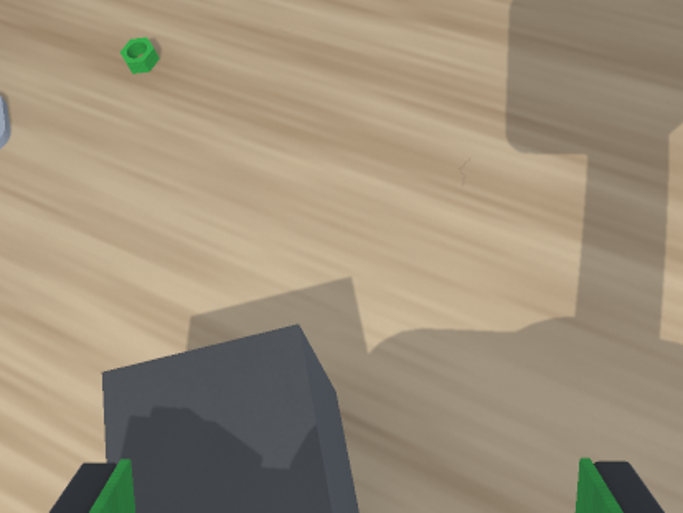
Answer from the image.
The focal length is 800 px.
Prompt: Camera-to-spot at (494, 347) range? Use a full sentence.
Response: From the look of it, the spot at (494, 347) is 18.7 cm from the camera.

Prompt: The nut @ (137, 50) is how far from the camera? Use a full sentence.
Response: From the viewpoint of this photo, the nut @ (137, 50) is 25.1 cm away.

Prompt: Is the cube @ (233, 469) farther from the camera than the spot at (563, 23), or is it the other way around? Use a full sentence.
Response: Of the pair the cube @ (233, 469) and the spot at (563, 23), the one farther out is the spot at (563, 23).

